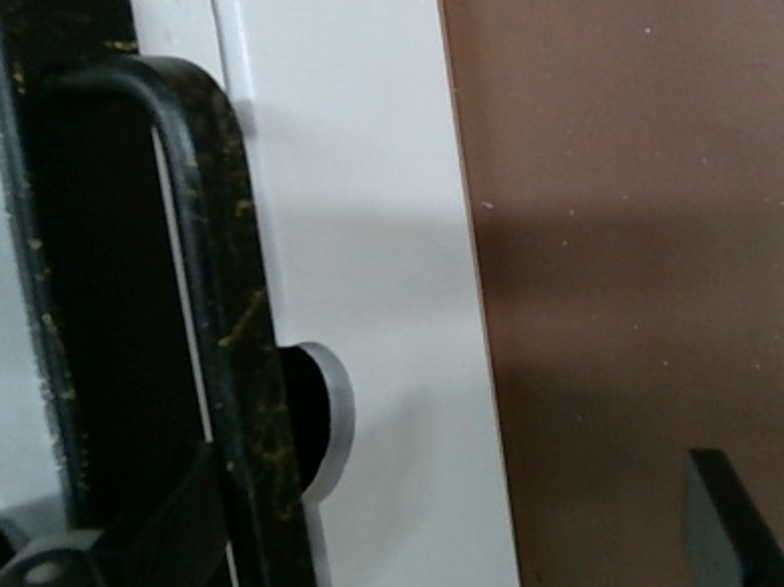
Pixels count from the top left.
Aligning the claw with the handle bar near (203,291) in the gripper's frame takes 0.039 meters to the left and 0.050 meters up.
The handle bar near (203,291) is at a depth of 0.126 meters.
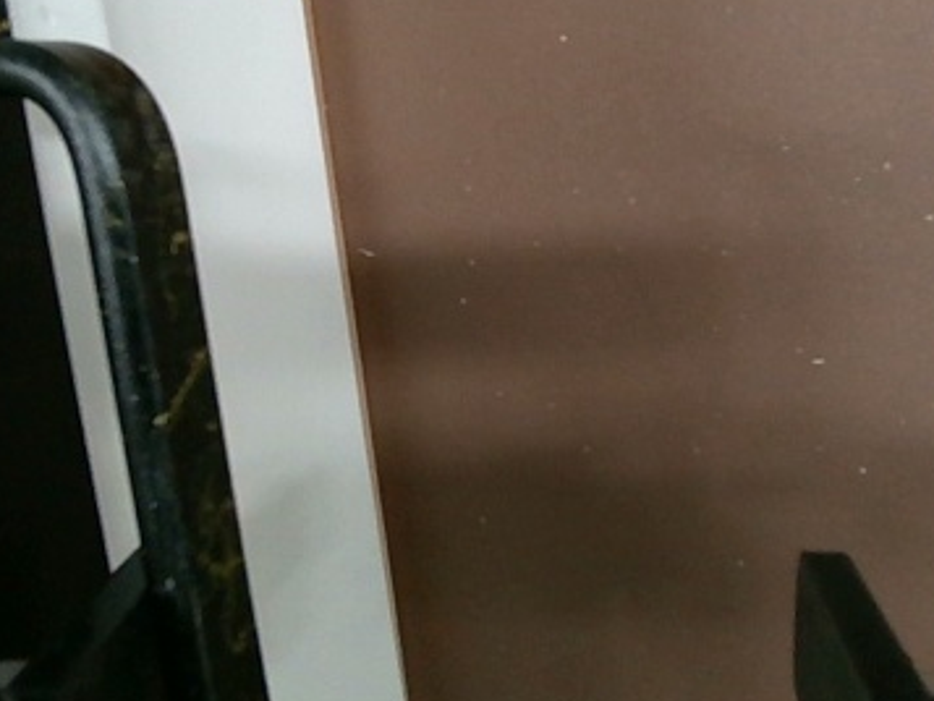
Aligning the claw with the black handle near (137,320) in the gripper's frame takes 0.039 meters to the left and 0.055 meters up.
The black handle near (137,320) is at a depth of 0.118 meters.
